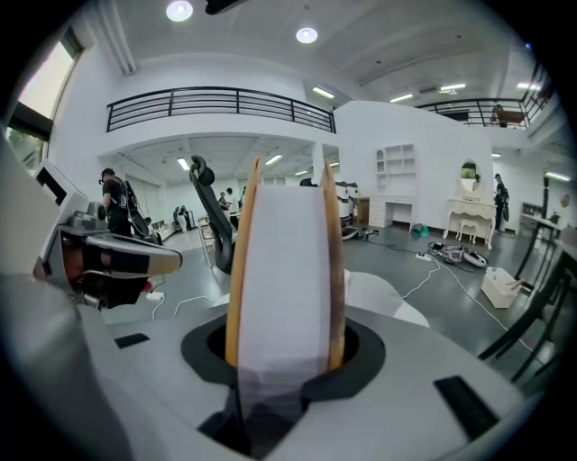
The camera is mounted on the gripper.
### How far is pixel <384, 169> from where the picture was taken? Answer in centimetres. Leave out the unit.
268.4

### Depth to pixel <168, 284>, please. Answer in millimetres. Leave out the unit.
1341

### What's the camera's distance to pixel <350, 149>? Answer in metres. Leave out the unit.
3.416

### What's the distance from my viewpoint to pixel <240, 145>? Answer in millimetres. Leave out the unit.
3474

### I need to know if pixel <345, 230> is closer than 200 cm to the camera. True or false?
false

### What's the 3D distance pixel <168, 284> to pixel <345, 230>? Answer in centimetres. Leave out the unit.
292.6

